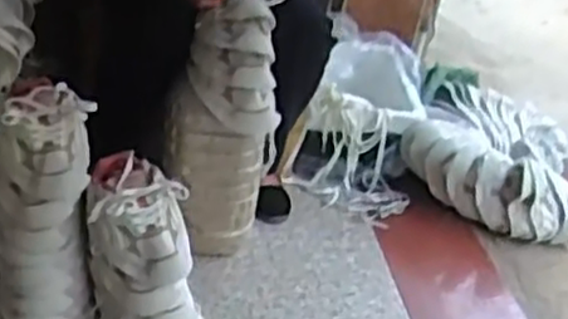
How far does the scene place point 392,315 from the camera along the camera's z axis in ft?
4.831

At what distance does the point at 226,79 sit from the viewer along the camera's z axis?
1403 mm

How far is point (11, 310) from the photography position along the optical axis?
124.7 centimetres

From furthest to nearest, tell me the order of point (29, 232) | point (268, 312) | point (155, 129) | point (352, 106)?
point (352, 106), point (155, 129), point (268, 312), point (29, 232)

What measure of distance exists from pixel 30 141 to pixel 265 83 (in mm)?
410

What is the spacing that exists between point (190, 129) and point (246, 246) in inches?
10.14

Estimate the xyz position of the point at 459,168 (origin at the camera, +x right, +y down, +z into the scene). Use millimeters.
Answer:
(357, 21, 1821)

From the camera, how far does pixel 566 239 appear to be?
188.9 centimetres

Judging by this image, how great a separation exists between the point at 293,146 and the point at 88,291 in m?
0.683

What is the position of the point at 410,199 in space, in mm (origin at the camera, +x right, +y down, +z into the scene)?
(269, 87, 1884)

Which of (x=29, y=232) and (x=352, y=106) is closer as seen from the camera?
(x=29, y=232)

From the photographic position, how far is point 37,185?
1.236m

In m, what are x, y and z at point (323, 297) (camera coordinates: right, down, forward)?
(0.068, 0.241, 1.495)

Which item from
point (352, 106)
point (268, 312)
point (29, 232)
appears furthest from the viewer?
point (352, 106)

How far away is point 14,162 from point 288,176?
74.6 cm

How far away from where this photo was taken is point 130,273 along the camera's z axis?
4.076ft

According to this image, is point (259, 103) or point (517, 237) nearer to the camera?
point (259, 103)

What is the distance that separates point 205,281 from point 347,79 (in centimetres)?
81.5

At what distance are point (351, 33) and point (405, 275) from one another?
0.824m

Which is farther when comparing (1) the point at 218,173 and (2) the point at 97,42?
(2) the point at 97,42

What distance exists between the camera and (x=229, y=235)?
1.537 meters

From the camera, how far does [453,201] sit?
1.861 meters

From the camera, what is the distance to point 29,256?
48.90 inches
